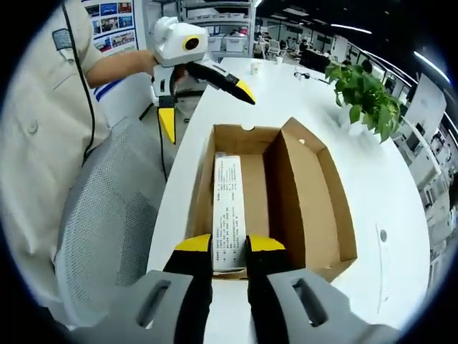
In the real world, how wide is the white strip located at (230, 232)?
26 mm
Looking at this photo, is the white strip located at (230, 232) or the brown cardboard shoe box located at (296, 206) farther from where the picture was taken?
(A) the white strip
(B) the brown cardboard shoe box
B
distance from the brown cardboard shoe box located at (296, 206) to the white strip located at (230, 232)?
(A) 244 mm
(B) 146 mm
B
